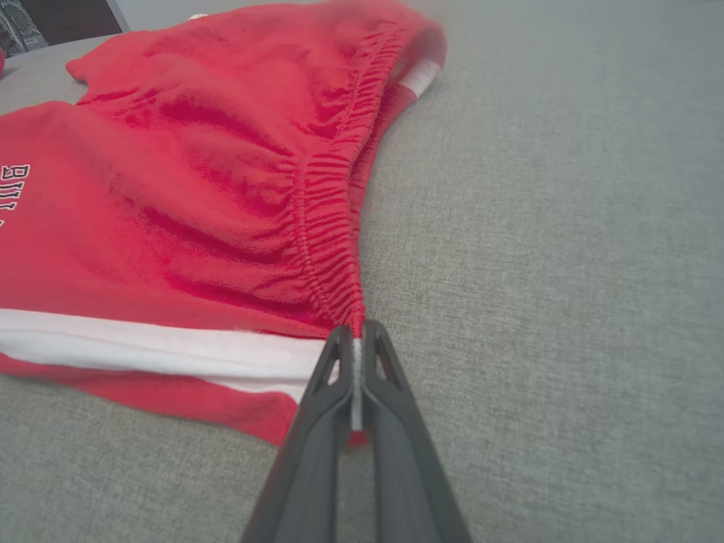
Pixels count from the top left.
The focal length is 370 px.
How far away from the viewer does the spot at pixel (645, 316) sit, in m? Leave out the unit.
0.115

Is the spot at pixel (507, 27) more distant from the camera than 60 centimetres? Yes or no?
No.

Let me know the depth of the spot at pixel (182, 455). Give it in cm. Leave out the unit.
11.0

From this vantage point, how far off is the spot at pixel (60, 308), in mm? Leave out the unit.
134

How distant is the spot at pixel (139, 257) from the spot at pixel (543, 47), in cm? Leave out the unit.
24.4

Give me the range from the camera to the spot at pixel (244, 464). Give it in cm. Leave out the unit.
10.6

